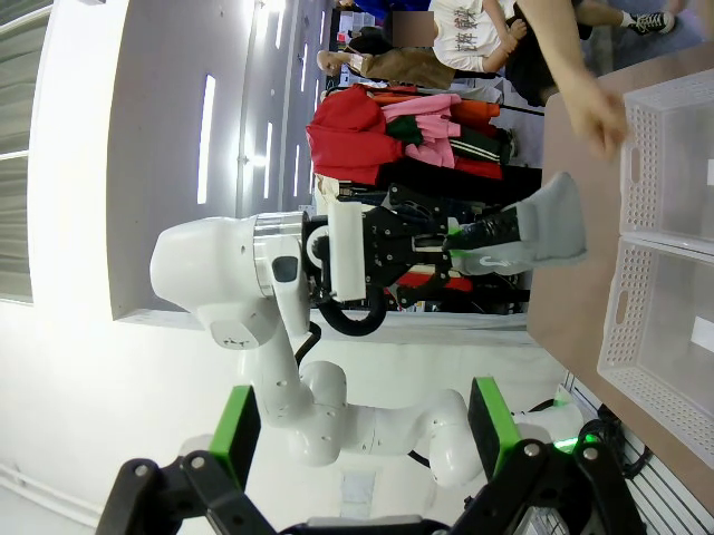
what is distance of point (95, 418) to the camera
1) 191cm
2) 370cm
1) 191cm
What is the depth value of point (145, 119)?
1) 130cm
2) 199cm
2) 199cm
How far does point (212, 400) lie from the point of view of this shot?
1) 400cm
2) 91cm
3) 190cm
3) 190cm
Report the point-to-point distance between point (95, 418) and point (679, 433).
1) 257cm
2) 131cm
1) 257cm
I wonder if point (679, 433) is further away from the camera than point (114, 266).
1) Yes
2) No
2) No
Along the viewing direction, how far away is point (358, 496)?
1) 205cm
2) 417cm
1) 205cm
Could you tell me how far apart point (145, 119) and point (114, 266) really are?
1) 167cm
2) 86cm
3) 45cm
2) 86cm
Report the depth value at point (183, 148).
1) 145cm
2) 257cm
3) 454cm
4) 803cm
2) 257cm
